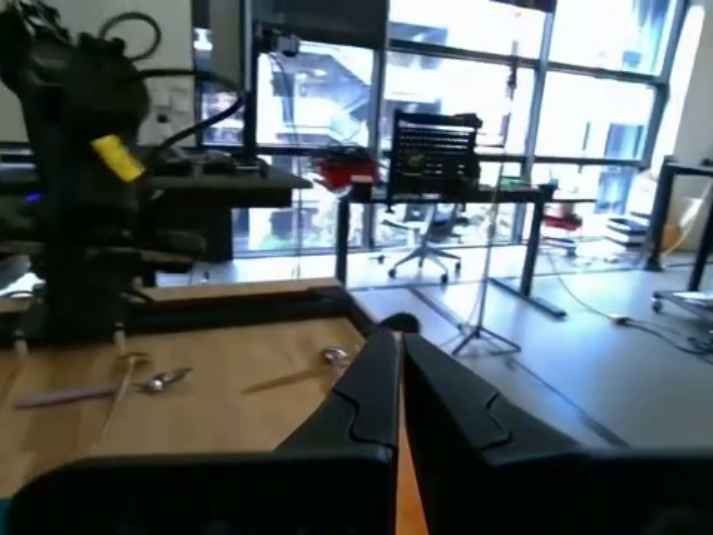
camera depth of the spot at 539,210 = 11 feet
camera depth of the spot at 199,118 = 10 feet
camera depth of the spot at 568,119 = 16 feet
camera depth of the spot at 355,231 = 12 feet
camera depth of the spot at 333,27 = 12 feet
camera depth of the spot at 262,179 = 4 feet
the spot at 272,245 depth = 12 feet
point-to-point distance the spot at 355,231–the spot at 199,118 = 4 feet
